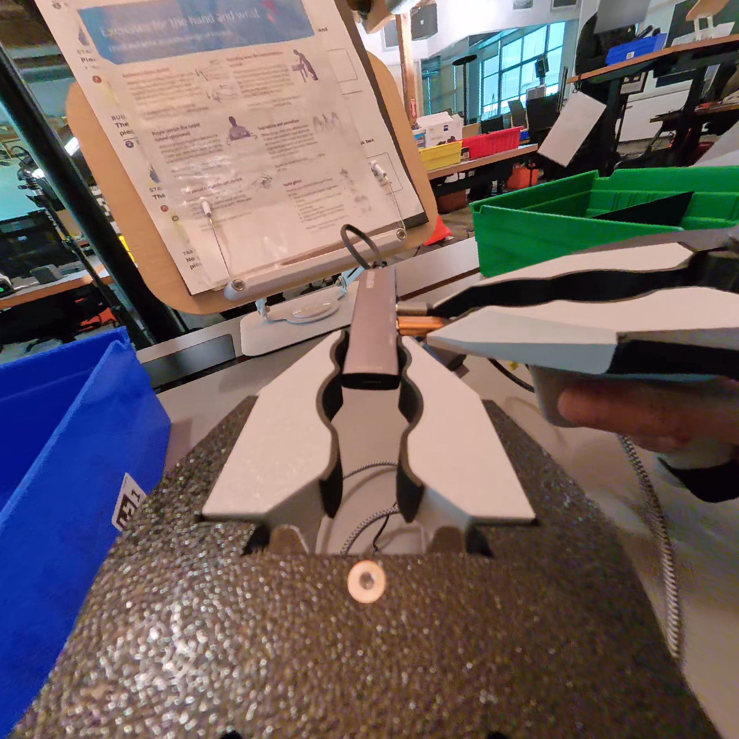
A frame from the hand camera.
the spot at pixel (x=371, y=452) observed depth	238 mm
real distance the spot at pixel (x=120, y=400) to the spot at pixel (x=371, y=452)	188 mm
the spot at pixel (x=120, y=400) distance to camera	225 mm
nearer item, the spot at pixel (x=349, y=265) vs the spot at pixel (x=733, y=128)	The spot at pixel (x=349, y=265)
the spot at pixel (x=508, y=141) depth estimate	1853 mm
